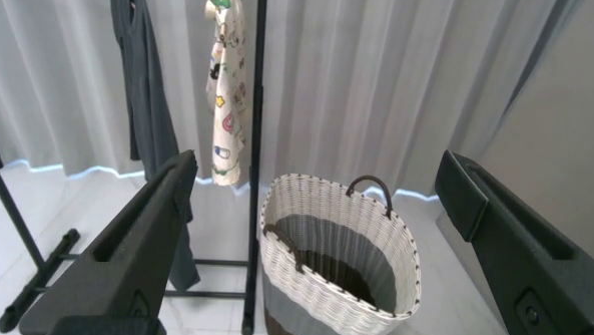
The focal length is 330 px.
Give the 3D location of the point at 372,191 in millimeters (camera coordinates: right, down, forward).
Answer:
(393, 124, 1699)

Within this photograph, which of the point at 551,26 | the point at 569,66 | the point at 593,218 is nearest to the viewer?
the point at 593,218

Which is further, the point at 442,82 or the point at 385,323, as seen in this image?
the point at 442,82

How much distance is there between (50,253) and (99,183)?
453 mm

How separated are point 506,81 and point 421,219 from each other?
72.8cm

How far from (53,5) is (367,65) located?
4.092ft

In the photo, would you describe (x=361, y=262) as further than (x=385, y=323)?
Yes

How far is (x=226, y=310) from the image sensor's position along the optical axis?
3.573 feet

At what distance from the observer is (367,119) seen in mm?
1466

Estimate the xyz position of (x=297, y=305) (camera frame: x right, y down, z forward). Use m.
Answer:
(0.000, 0.342, 0.797)

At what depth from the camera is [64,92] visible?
4.587 ft

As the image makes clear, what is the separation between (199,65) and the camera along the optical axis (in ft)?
4.414

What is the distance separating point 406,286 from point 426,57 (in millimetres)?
958

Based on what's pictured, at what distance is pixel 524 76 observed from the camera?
1.406 metres

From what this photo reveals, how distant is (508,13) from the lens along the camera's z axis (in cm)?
128.8

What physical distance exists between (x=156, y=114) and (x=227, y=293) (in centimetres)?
72.7

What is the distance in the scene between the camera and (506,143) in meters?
1.339

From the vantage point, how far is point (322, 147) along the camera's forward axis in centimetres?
157.2

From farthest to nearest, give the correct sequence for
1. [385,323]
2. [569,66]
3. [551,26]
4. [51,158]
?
[51,158]
[551,26]
[569,66]
[385,323]

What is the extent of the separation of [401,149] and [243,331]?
1.061m

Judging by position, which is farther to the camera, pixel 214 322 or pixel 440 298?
pixel 440 298

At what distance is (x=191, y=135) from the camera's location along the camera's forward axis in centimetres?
153.7

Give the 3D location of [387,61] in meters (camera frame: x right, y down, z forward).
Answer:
(0.370, -0.434, 1.332)
